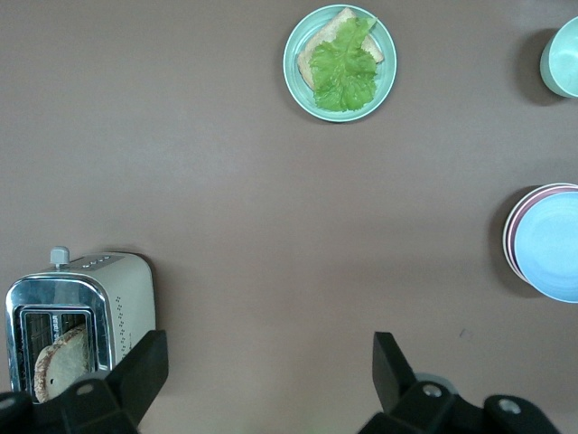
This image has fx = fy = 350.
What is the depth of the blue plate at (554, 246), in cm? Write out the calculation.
Actual size ≈ 17.7 cm
Edges: (546, 198), (546, 294)
Apparent size = 294 - 198 = 96 px
Depth = focal length * actual size / apparent size = 350 * 17.7 / 96 = 64.5 cm
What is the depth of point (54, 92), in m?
0.641
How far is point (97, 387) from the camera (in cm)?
10.7
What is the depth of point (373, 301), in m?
0.681
